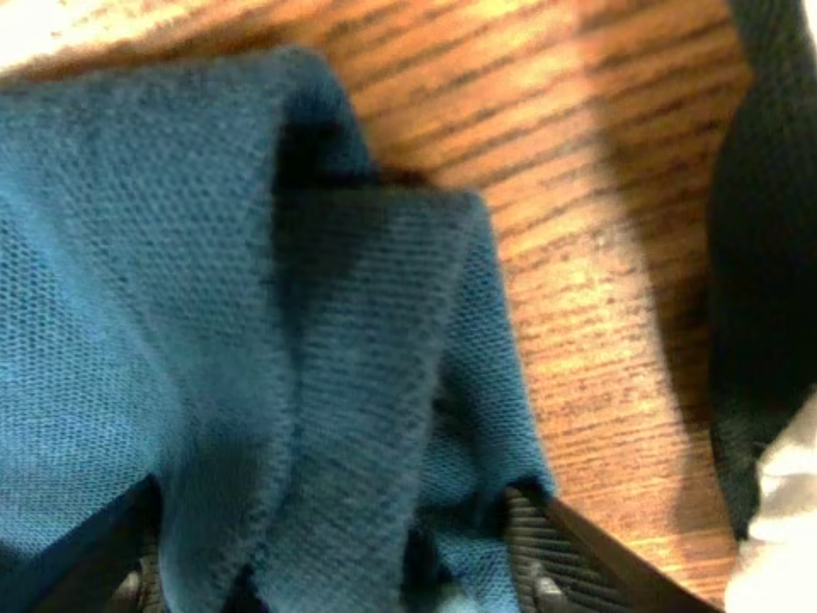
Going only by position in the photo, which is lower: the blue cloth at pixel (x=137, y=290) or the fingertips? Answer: In the photo, the fingertips appear lower than the blue cloth at pixel (x=137, y=290).
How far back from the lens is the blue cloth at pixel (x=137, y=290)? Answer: It's about 2.4 in away.
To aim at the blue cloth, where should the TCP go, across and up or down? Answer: Adjust 0.9 in to the left and 1.8 in up.
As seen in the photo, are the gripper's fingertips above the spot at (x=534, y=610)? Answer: Yes.
